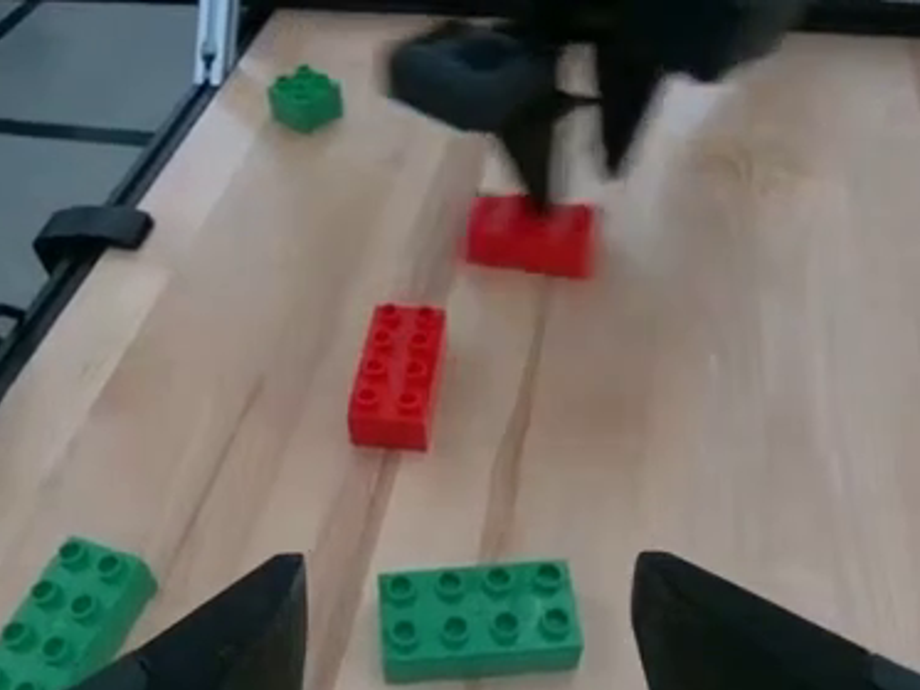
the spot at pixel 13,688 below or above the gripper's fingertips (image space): below
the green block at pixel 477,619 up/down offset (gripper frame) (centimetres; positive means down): 8.5
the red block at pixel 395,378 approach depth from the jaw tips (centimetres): 21.5
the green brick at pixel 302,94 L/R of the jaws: left
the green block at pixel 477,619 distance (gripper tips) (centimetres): 15.1
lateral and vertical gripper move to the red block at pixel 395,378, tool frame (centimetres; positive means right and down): (-0.7, 3.0)
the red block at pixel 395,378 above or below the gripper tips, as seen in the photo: above
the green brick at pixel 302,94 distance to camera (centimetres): 46.0
